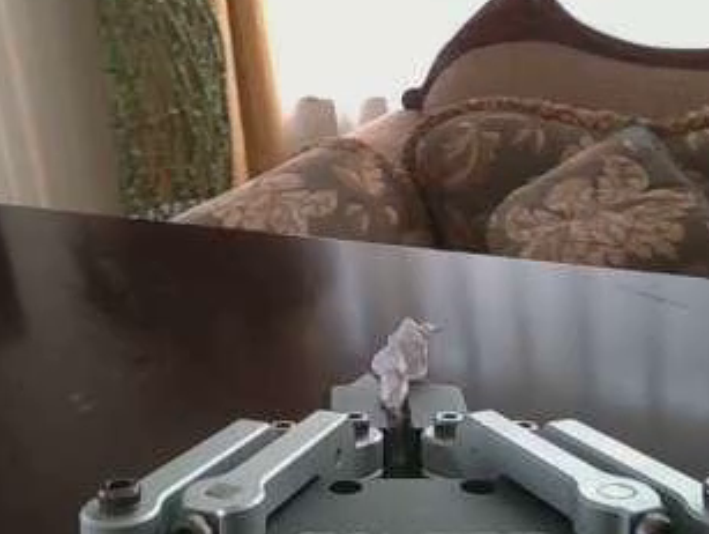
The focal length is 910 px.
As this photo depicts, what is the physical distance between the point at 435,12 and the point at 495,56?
0.767 metres

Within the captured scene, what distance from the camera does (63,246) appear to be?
73.6cm

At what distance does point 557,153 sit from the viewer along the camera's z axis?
5.151 feet

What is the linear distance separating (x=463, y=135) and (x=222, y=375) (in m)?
1.213

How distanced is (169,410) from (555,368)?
0.650 ft

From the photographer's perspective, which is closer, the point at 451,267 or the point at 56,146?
the point at 451,267

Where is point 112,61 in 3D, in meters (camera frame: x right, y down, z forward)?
(-0.588, -0.500, 2.155)

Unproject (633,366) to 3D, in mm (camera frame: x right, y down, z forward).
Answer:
(138, 49, 453)

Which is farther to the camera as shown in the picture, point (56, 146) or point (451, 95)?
point (56, 146)

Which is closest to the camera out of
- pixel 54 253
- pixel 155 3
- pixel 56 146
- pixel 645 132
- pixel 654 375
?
pixel 654 375

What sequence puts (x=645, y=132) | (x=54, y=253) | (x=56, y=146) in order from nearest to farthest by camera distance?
(x=54, y=253) → (x=645, y=132) → (x=56, y=146)

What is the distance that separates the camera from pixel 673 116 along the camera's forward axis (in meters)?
1.576

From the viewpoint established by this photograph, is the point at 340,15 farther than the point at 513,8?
Yes

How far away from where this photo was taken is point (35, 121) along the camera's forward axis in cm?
279.8

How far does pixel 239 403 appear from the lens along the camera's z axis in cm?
46.8

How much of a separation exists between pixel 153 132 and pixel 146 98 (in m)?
0.093

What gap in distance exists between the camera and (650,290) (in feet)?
1.718

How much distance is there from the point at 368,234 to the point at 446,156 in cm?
23.2

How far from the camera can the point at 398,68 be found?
263.8cm

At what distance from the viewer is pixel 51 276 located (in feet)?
2.227

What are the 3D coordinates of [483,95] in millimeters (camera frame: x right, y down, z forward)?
(259, -343, 1790)

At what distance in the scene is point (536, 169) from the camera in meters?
1.575

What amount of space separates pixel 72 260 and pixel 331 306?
0.250 meters
